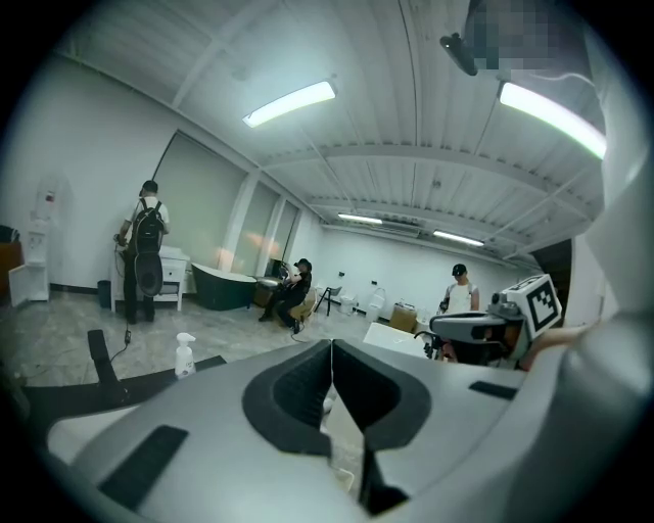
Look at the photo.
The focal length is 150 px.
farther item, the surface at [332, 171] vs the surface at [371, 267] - The surface at [371, 267].
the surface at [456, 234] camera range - 2.76 meters.
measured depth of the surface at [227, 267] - 2.73 meters.
